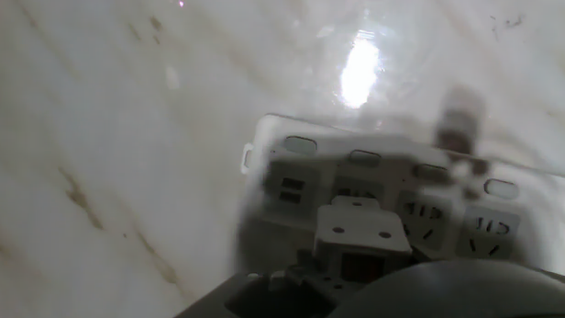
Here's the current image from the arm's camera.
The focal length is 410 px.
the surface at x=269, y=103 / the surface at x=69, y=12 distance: 158 mm
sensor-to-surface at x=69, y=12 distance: 301 mm
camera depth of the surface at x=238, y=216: 307 mm
